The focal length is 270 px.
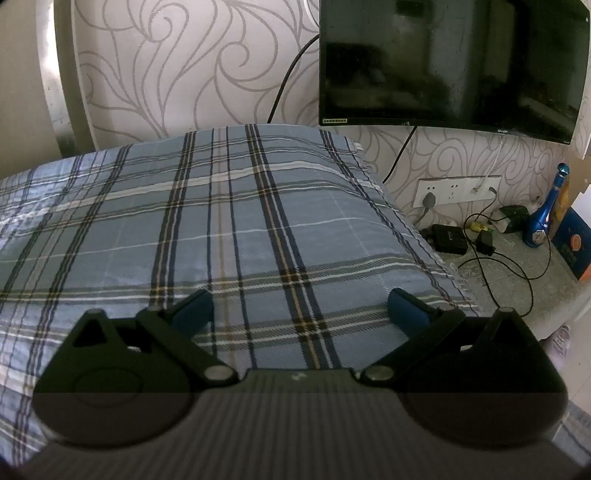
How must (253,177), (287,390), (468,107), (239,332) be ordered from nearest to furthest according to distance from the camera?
1. (287,390)
2. (239,332)
3. (253,177)
4. (468,107)

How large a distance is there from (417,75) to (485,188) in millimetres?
498

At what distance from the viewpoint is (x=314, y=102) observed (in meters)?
0.491

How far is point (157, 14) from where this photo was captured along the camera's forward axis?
1.054 ft

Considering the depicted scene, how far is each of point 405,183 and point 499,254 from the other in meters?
0.408

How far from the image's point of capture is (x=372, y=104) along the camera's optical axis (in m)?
0.432

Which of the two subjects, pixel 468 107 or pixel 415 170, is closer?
pixel 468 107

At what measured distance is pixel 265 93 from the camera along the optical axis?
46.4 centimetres

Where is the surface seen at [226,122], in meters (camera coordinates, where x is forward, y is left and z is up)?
(0.486, 0.139, 0.199)

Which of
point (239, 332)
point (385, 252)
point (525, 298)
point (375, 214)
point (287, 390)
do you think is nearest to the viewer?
point (287, 390)

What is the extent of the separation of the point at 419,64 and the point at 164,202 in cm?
45.9

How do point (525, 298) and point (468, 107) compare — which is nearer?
point (468, 107)

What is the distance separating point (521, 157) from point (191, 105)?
959 mm

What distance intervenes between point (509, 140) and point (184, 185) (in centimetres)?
85.9

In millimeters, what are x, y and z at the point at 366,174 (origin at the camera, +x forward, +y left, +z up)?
(333, -84, 66)

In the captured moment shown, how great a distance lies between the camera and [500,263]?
661mm

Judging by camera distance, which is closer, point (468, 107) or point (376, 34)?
point (376, 34)

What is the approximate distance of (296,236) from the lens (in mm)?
198

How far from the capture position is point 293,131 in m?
0.361

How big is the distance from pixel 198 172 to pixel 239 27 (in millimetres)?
305

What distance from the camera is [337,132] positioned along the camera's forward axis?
514 millimetres

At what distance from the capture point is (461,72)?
0.406 m

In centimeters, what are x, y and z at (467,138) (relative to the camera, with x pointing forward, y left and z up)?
(59.5, -44.0, 23.1)
